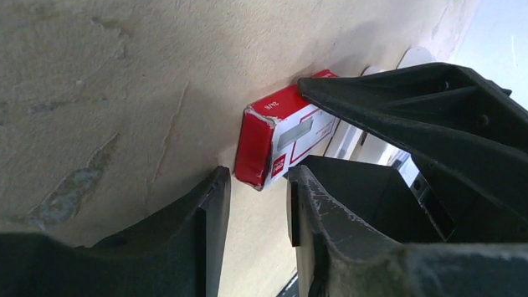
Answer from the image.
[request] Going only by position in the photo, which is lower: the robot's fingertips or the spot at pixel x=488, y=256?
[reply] the spot at pixel x=488, y=256
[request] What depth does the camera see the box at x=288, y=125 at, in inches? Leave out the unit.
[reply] 6.0
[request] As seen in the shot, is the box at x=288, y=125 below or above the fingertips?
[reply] above
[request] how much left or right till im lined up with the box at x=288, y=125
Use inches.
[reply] right: 0.4
